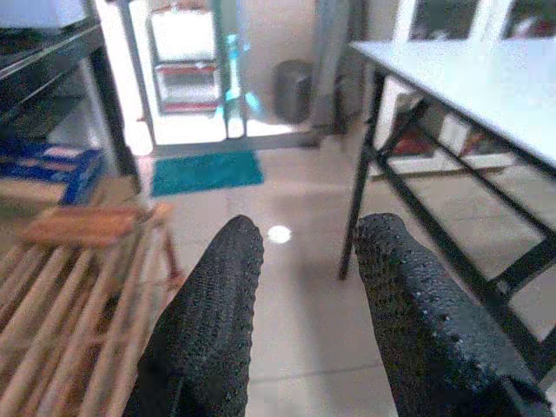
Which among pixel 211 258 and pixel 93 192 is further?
pixel 93 192

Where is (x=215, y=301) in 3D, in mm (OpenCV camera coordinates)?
(-12, 17, 65)

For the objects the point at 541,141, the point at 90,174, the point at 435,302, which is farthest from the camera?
the point at 90,174

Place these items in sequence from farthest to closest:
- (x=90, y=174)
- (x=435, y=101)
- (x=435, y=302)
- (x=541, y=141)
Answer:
1. (x=90, y=174)
2. (x=435, y=101)
3. (x=541, y=141)
4. (x=435, y=302)

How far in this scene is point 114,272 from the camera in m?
0.581

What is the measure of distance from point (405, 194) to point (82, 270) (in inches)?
23.79

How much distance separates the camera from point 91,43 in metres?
1.036

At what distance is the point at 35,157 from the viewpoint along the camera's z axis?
2.600 ft

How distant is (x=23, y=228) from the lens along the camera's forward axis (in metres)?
0.724

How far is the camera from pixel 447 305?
0.203 ft

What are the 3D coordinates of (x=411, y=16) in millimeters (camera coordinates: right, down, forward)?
(439, -649, 1184)

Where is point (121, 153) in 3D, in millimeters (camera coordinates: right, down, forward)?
(-635, -218, 1400)

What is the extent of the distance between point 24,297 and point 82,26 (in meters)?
0.836

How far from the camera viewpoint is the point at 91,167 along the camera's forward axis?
0.830 m

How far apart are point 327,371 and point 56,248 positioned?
26.34 inches

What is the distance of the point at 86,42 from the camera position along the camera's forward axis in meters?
0.995

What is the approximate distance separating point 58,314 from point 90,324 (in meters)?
0.046

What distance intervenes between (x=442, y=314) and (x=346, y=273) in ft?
3.507

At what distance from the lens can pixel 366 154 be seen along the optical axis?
2.889 ft

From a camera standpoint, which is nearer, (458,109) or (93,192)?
(458,109)

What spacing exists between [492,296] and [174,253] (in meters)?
0.601

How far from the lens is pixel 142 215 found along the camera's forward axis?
658 millimetres

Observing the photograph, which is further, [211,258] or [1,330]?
[1,330]
